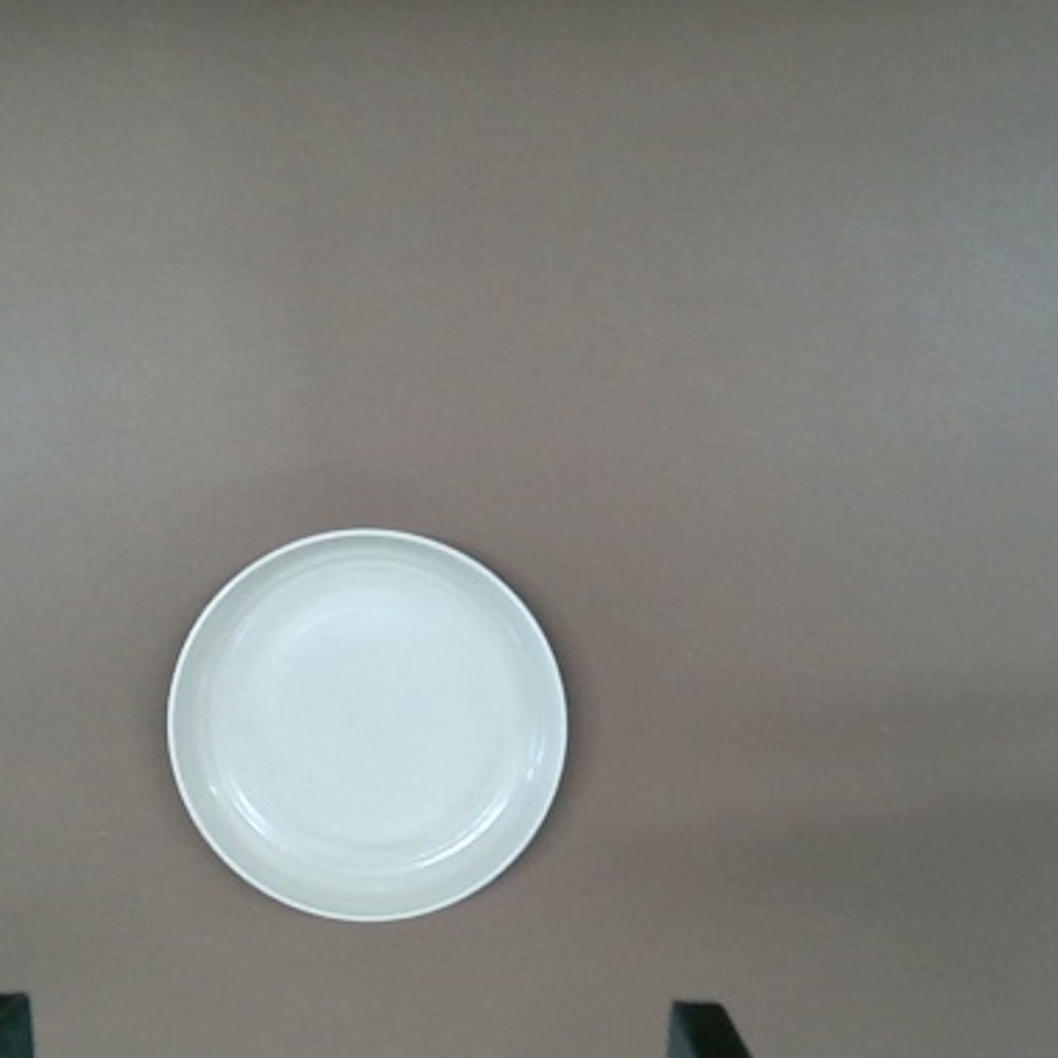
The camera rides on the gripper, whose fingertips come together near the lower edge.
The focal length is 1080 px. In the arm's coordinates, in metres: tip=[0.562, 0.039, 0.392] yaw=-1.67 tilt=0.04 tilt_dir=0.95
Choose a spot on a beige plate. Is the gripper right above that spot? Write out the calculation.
Beige plate: pixel (364, 727)
Spot straight below the gripper: (432, 677)
Error right in the picture ≈ -0.036 m
Error up in the picture ≈ -0.026 m
Picture right, in the arm's axes = (cos(yaw), sin(yaw)) = (cos(-1.67), sin(-1.67)) = (-0.099, -0.995)
Picture up, in the arm's axes = (-sin(yaw), cos(yaw)) = (0.995, -0.099)
Move = error right × picture right + error up × picture up = -0.036 × (-0.099, -0.995) + (-0.026) × (0.995, -0.099) = (-0.022, 0.038) m
Target = tip + move = (0.562, 0.039) + (-0.022, 0.038) = (0.540, 0.077) m
Length of the move = √((-0.022)² + 0.038²) = 0.044 m
Lined up (within 0.02 m)? 0.044 ≥ 0.02, so no
